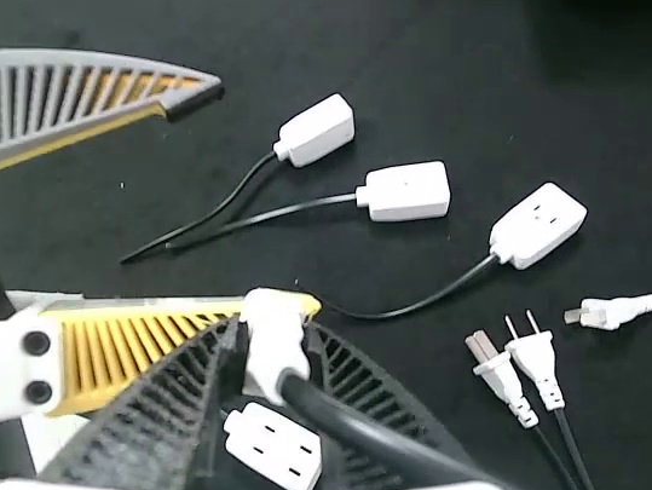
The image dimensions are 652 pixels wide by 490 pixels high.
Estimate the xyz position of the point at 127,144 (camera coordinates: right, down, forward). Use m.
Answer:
(-0.142, -0.072, 0.390)

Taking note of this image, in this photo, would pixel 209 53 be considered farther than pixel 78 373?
Yes

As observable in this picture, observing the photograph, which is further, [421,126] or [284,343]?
[421,126]

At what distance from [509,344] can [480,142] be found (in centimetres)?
13.6

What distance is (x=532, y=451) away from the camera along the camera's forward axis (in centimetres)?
27.3

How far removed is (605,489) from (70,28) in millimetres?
488

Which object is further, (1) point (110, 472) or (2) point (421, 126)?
(2) point (421, 126)

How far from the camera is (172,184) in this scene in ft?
1.22

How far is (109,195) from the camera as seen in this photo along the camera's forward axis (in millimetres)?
373

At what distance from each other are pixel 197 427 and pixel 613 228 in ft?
0.98

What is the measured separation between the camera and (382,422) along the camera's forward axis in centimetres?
9.6

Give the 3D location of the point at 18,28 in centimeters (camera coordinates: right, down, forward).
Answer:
(-25.6, -18.0, 45.5)

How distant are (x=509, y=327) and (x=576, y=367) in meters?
0.04

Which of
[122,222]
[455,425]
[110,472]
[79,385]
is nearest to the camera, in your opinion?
[110,472]

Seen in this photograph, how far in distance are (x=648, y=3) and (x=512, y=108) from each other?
13.4 centimetres

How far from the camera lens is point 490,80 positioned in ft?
1.24

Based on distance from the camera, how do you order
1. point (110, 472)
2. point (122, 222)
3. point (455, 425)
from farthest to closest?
point (122, 222), point (455, 425), point (110, 472)

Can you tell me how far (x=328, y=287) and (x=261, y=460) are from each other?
0.10 meters

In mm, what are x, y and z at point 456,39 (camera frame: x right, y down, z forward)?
(94, -148, 396)

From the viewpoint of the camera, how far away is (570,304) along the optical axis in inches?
11.92

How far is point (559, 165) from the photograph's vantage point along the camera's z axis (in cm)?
34.1

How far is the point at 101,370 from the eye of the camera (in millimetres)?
111

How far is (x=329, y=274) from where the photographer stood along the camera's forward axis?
1.075 ft
